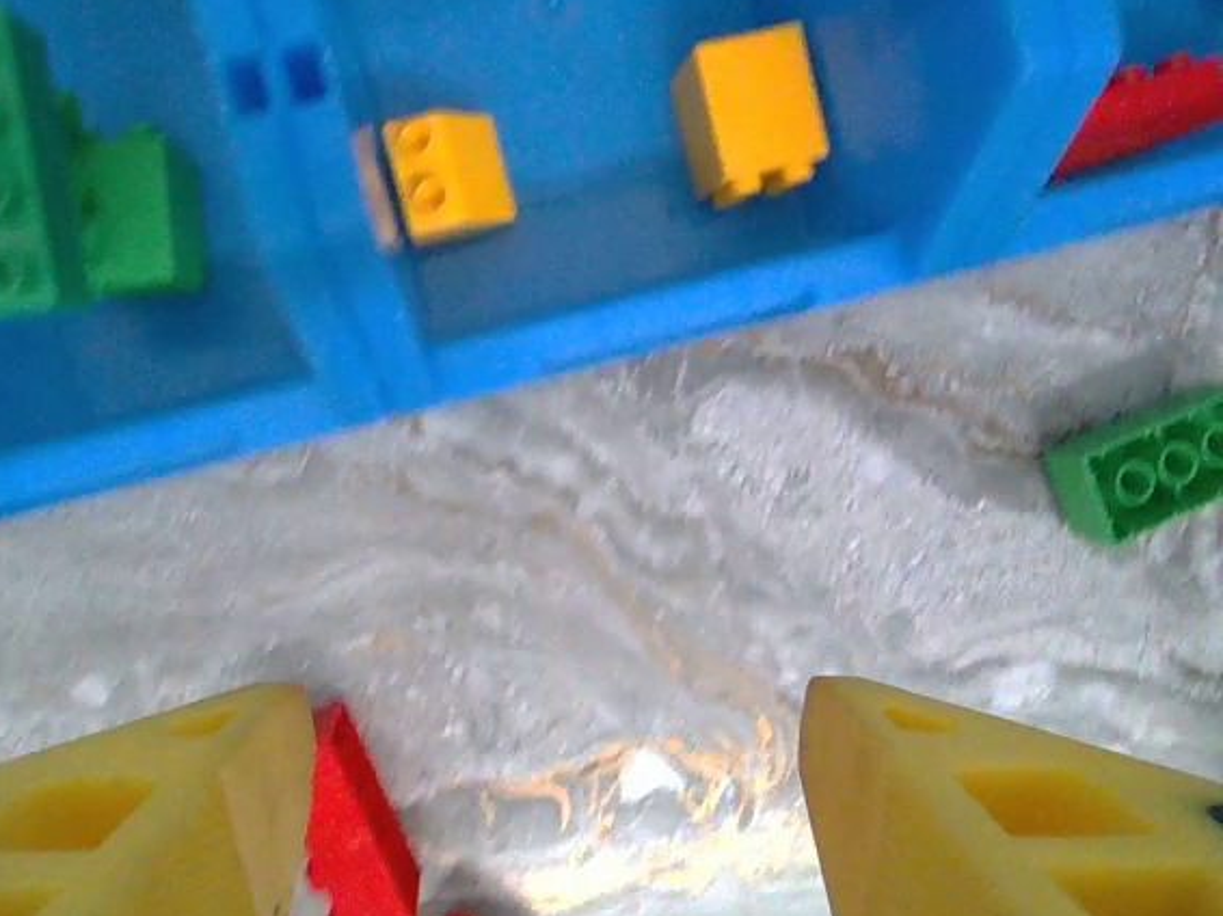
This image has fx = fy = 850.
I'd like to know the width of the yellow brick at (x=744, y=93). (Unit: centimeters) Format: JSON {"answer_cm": 4.0}
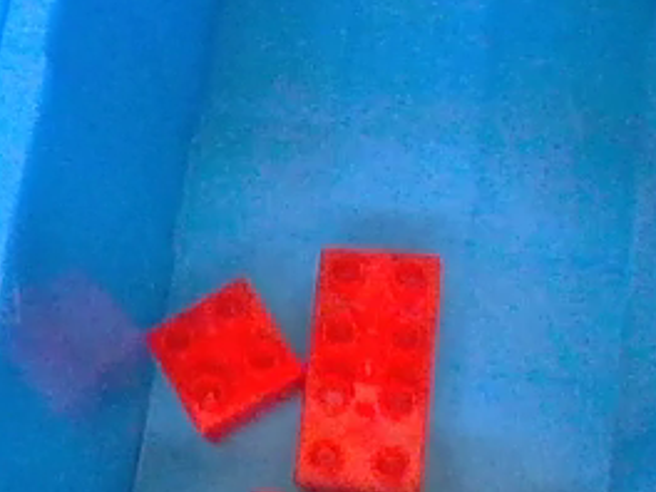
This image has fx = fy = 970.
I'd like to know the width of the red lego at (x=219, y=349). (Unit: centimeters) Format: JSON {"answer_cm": 3.0}
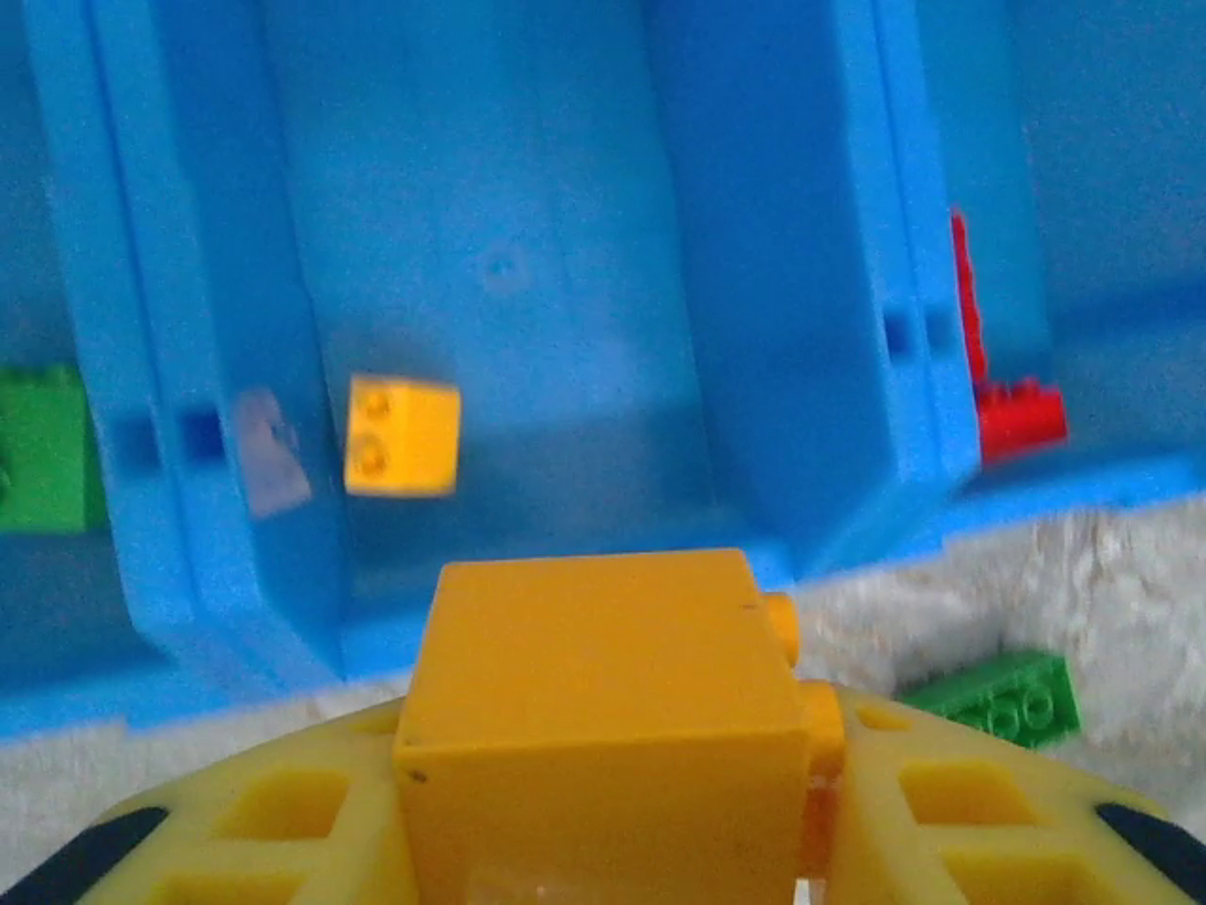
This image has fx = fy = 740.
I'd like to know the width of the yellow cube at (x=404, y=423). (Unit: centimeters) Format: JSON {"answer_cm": 3.5}
